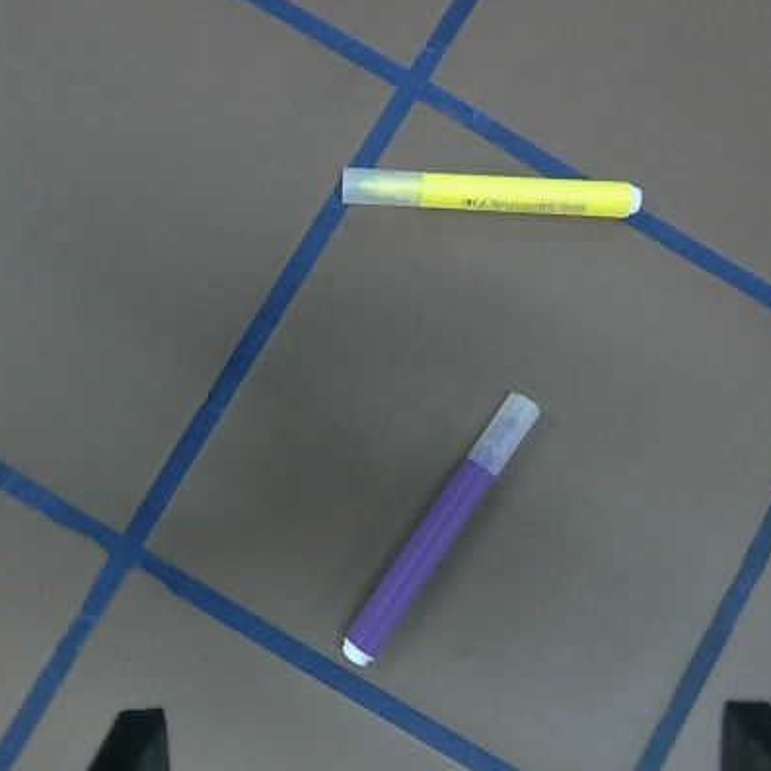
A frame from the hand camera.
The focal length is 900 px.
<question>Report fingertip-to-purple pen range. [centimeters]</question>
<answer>22.7</answer>
